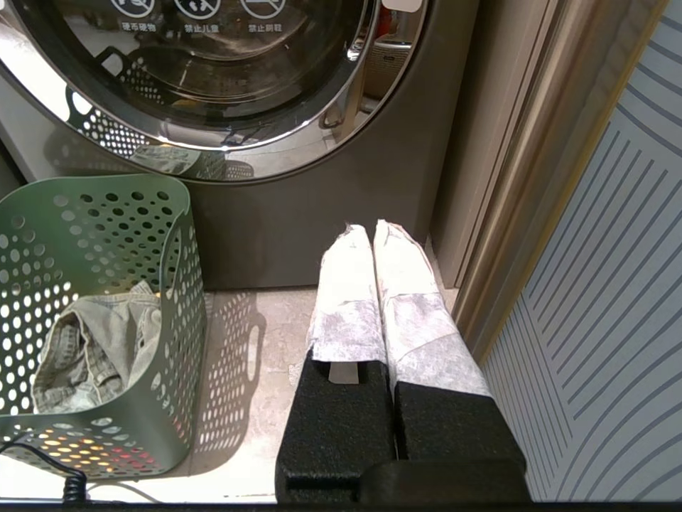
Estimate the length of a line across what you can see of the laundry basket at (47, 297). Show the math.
True size ~ 37.1 cm
Opposite edges: (42, 448), (52, 179)
Size in pixels = sqrt((52 - 42)**2 + (448 - 179)**2) = 269 px
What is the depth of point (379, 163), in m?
0.672
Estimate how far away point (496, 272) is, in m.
0.393
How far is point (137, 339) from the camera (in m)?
0.710
